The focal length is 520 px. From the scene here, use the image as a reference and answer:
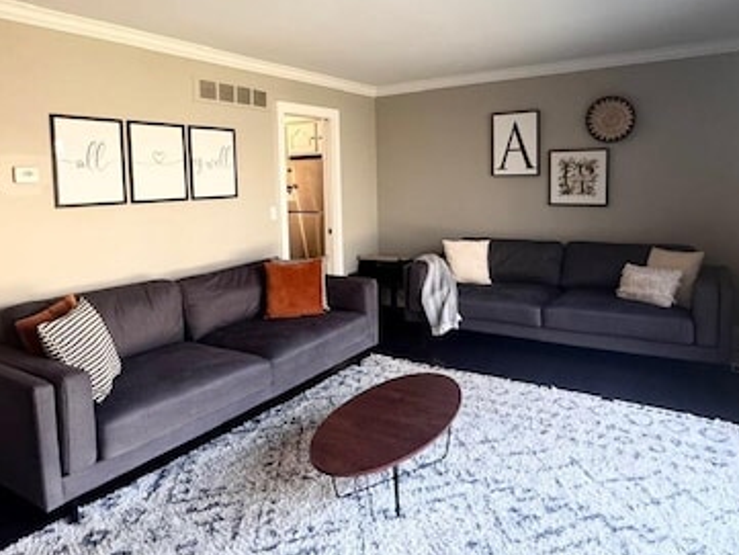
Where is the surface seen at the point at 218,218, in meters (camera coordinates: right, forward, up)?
(-1.20, 4.15, 0.51)

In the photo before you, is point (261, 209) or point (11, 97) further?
point (261, 209)

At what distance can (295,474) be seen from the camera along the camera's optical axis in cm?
266

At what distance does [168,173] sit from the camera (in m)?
3.68

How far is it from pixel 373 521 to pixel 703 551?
1.25 m

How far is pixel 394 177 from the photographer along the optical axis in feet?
18.9

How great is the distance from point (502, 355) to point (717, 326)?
1.49m

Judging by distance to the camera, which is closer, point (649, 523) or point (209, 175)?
point (649, 523)

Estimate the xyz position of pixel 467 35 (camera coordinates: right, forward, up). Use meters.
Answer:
(0.73, 3.60, 1.79)

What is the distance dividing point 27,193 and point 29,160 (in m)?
0.19

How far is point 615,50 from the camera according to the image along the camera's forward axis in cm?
408

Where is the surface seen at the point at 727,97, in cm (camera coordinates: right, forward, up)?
(288, 397, 147)

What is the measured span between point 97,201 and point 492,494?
2809mm

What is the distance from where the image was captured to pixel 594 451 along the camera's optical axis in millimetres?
2760

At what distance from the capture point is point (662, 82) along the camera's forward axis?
4.19 meters

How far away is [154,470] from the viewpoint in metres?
2.78

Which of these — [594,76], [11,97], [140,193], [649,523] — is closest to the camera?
[649,523]

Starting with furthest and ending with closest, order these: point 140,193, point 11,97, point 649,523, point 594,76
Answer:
point 594,76 > point 140,193 > point 11,97 > point 649,523

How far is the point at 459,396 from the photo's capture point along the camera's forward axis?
8.91 feet

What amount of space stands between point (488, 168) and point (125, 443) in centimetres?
399

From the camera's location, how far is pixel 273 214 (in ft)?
15.3

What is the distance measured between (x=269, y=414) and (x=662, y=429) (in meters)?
2.23

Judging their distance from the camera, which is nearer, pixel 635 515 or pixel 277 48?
pixel 635 515
